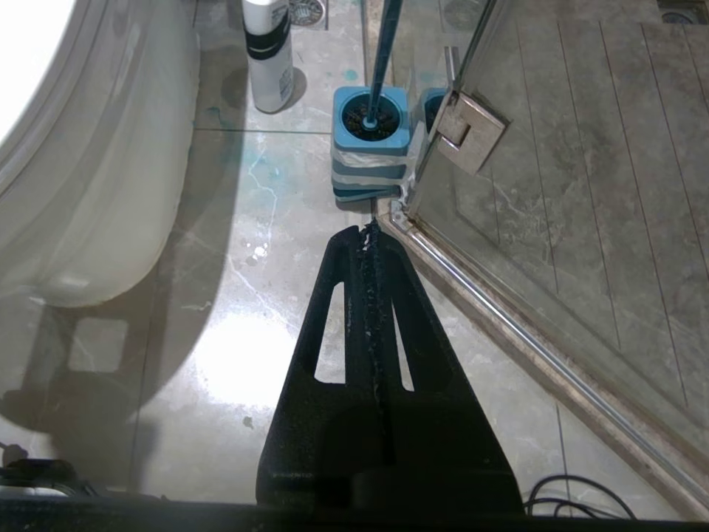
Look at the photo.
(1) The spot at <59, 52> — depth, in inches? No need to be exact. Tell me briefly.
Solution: From the lens, the spot at <59, 52> is about 9 in away.
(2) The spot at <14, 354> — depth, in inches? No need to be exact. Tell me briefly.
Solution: From the lens, the spot at <14, 354> is about 25 in away.
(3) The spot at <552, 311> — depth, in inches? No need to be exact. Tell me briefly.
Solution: From the lens, the spot at <552, 311> is about 25 in away.
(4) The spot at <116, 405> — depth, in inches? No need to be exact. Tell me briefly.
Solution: From the lens, the spot at <116, 405> is about 25 in away.
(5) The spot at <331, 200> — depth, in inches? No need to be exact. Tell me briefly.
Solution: From the lens, the spot at <331, 200> is about 30 in away.
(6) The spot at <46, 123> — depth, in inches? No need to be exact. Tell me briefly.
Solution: From the lens, the spot at <46, 123> is about 10 in away.
